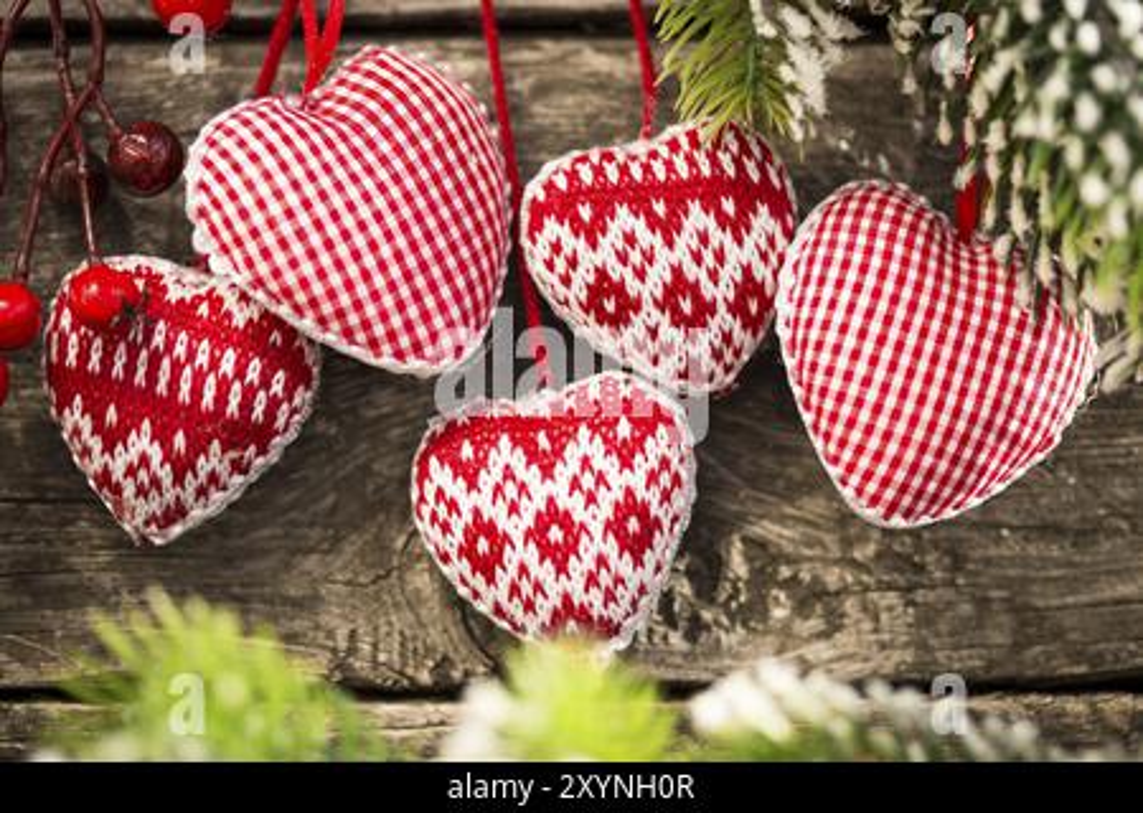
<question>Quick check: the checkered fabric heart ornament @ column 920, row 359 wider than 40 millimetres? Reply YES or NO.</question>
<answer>YES.</answer>
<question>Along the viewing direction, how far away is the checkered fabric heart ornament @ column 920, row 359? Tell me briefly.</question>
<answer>560 millimetres or so.</answer>
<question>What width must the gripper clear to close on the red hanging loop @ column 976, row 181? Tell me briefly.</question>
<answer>Maybe 7 millimetres.</answer>
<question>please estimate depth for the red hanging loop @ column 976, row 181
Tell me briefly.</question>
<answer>Estimated at 566 millimetres.</answer>
